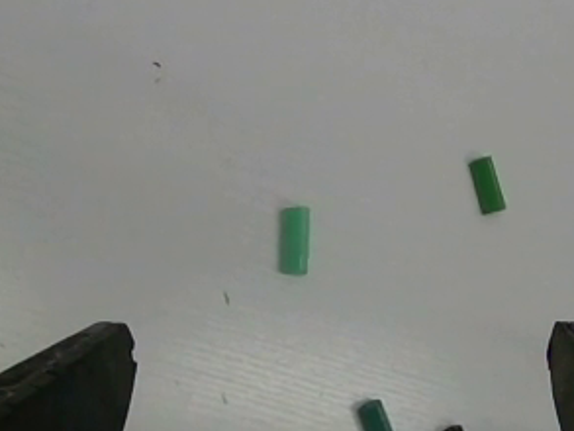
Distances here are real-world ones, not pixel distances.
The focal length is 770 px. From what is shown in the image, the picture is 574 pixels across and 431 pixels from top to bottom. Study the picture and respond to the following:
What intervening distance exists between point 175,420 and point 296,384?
0.057 m

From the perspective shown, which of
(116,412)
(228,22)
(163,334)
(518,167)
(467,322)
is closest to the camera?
(116,412)

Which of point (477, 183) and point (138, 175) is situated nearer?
point (138, 175)

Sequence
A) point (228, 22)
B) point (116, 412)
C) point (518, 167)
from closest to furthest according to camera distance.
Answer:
point (116, 412)
point (228, 22)
point (518, 167)

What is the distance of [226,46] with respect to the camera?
36.2 cm

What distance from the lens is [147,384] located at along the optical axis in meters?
0.318

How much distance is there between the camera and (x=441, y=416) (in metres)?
0.372

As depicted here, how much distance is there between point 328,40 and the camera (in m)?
0.385

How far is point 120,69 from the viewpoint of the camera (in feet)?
1.114

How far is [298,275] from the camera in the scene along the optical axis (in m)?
0.354

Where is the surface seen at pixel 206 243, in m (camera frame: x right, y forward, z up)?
(-0.034, 0.340, -0.013)

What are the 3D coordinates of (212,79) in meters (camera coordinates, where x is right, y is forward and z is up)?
(-0.033, 0.356, 0.061)

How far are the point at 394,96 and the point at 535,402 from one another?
0.179 m

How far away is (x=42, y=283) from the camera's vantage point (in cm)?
31.0

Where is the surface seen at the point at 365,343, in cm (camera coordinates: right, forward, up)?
(3.8, 36.2, -6.1)

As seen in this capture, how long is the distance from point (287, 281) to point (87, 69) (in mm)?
124

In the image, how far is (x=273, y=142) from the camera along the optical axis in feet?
1.188

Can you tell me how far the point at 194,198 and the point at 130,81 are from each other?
5.7cm

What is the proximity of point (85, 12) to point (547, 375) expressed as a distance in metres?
0.292

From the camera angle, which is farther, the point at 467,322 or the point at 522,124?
the point at 522,124

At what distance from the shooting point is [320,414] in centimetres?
34.6

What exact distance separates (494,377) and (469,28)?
19.3cm

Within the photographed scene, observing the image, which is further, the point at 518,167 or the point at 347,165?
the point at 518,167
